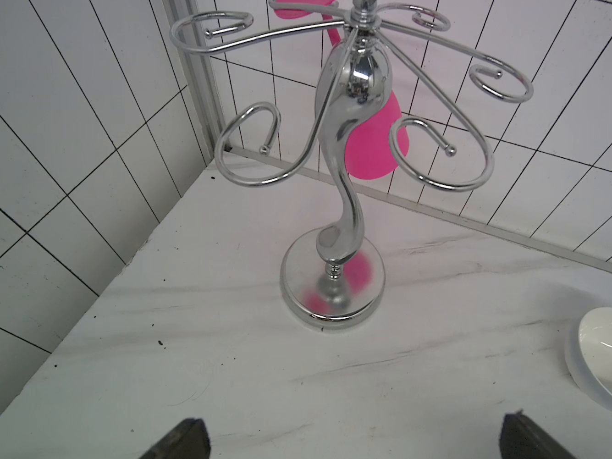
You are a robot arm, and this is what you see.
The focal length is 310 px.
Query: Which way in the onboard image, up or down, gets the tool pointing at the chrome stand at pixel (338, 168)?
[A] up
[B] down
Result: [A]
Query: Quick one: lateral offset from the jaws to the chrome stand at pixel (338, 168)?
Result: Left 0.4 cm.
Query: Estimate the camera's range to the chrome stand at pixel (338, 168).
[A] 14.0 cm
[B] 7.0 cm
[C] 3.5 cm
[D] 27.8 cm
Result: [D]
